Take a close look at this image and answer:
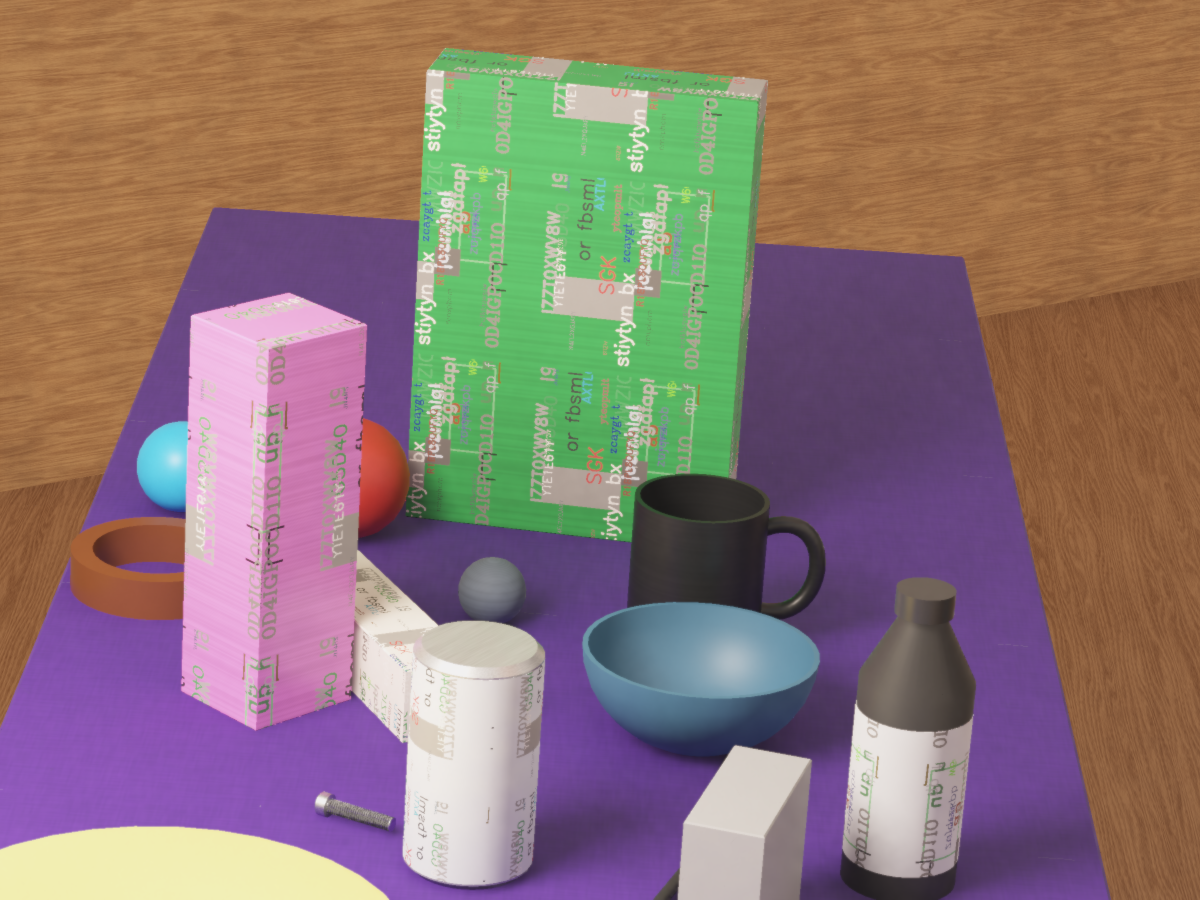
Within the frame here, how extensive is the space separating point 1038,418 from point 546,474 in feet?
9.466

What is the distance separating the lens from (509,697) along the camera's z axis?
1.850 m

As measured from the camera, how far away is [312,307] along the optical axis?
2.034m

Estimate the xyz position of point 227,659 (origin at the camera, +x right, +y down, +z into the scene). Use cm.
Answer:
(-20.3, 11.4, 205.0)

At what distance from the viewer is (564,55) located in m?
4.942

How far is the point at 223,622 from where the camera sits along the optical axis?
2046 mm

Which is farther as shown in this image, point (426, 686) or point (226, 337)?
point (226, 337)

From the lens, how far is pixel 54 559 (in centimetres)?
445.9

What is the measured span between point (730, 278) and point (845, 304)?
0.553 meters

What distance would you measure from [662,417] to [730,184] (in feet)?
0.510

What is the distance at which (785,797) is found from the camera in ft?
5.981

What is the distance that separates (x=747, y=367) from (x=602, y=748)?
2.156 feet

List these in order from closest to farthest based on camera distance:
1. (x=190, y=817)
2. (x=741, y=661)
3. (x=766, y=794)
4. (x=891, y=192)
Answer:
1. (x=766, y=794)
2. (x=190, y=817)
3. (x=741, y=661)
4. (x=891, y=192)

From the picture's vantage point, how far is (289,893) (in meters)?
1.841

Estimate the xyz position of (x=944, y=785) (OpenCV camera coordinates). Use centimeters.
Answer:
(17.3, 16.8, 188.3)

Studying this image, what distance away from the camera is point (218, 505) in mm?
2027

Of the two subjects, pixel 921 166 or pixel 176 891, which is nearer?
pixel 176 891
